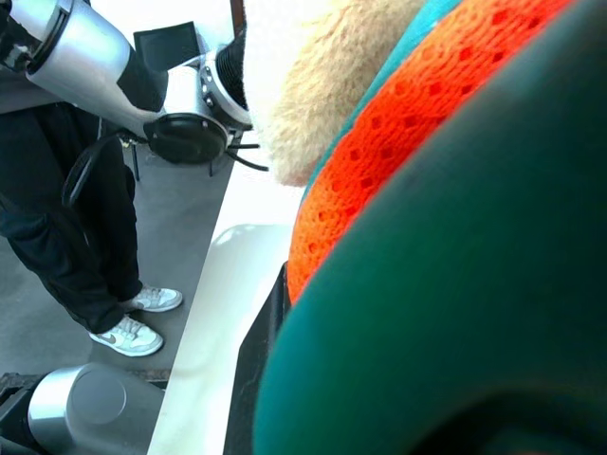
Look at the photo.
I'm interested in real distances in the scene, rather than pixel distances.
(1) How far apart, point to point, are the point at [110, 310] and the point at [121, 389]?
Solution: Approx. 75.7 centimetres
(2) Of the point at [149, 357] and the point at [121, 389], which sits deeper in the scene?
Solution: The point at [149, 357]
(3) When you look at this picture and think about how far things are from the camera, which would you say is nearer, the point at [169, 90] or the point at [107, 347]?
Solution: The point at [169, 90]
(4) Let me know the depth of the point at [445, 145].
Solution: Approx. 5.5 centimetres
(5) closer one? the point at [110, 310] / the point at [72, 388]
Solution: The point at [72, 388]
